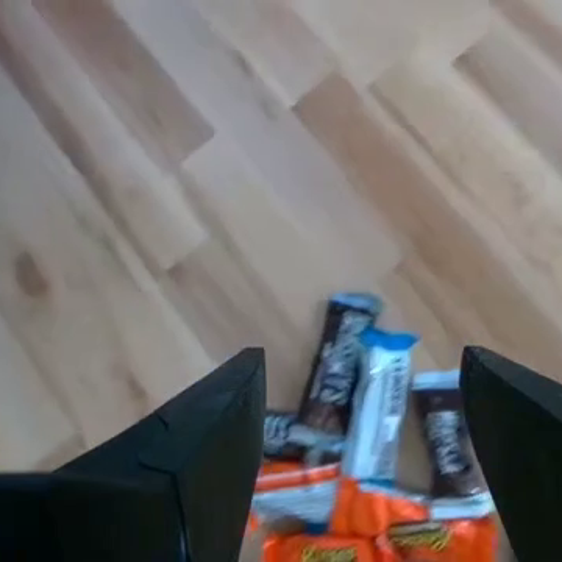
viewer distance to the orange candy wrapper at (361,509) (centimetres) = 26
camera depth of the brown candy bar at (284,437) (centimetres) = 28
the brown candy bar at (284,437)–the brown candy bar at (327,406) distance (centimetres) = 3
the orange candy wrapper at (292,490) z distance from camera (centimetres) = 27
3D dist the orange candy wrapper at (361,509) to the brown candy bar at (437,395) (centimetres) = 7
